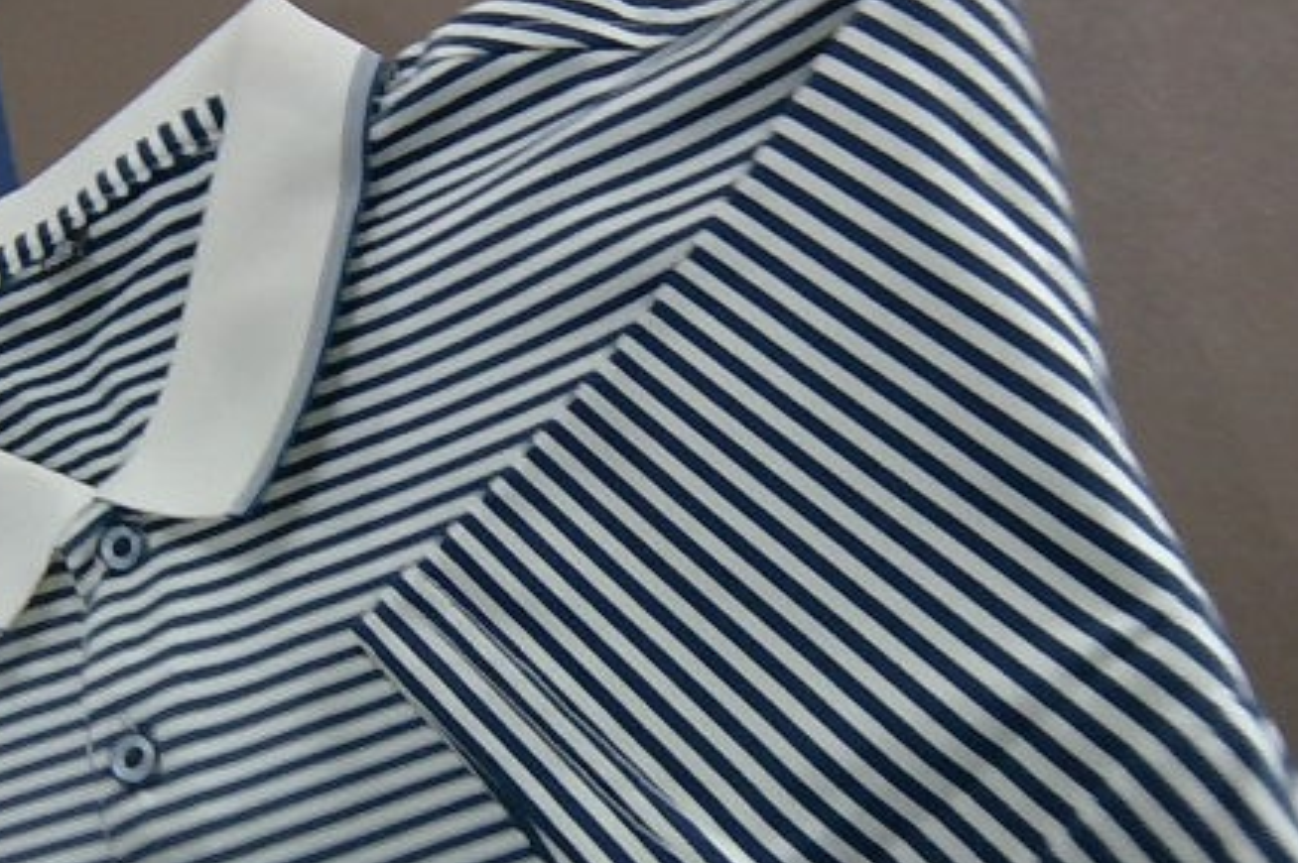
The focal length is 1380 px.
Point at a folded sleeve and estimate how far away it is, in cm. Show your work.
Location: (897, 688)
Edge pixels: (527, 827), (1186, 560)
Size in pixels = sqrt((1186 - 527)^2 + (827 - 560)^2) = 711 px
Actual size: about 12.1 cm
Distance = focal length * actual size / size in pixels = 1380 * 12.1 / 711 = 23.5 cm
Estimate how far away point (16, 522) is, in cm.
32.9
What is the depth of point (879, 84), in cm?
25.3
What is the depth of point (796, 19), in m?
0.272
